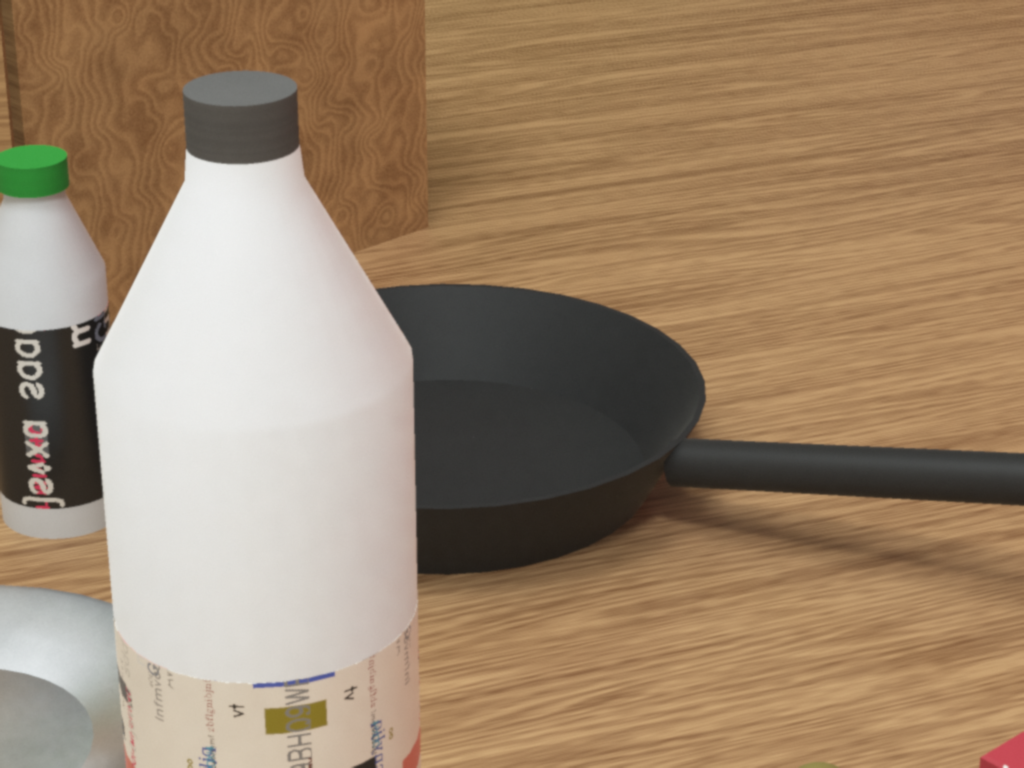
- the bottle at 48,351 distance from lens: 99.4 centimeters
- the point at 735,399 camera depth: 116.2 centimeters
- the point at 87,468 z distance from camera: 102.4 centimeters
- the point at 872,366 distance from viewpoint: 119.7 centimeters
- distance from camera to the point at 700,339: 122.8 centimeters
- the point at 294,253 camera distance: 61.4 centimeters
